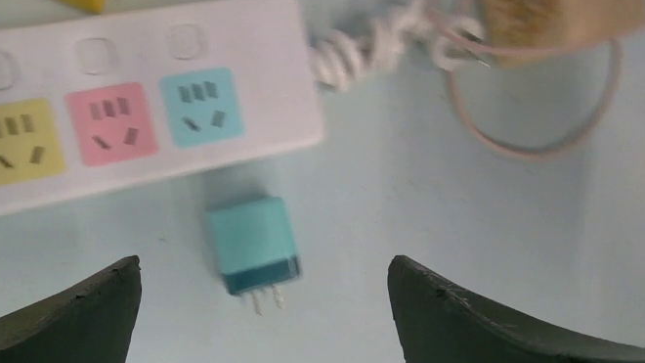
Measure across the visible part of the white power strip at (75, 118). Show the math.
True size ≈ 7.6 cm
Edge pixels: (59, 24), (88, 194)
Size in pixels = √((88 - 59)² + (194 - 24)²) = 172 px
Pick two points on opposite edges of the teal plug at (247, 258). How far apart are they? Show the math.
True size ≈ 4.2 cm
Edge pixels: (218, 267), (296, 246)
Size in pixels = √((296 - 218)² + (267 - 246)²) = 81 px
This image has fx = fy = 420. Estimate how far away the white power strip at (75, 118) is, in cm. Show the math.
Depth = focal length × true size / size in pixels = 420 × 7.6 / 172 = 18.6 cm
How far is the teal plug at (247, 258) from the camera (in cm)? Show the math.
Depth = focal length × true size / size in pixels = 420 × 4.2 / 81 = 21.8 cm
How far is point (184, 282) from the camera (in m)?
0.235
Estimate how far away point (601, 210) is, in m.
0.305
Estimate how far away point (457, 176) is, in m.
0.273
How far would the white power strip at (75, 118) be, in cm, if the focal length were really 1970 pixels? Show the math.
Depth = focal length × true size / size in pixels = 1970 × 7.6 / 172 = 87.0 cm
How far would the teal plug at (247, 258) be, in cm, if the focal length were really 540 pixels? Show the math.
Depth = focal length × true size / size in pixels = 540 × 4.2 / 81 = 28.0 cm
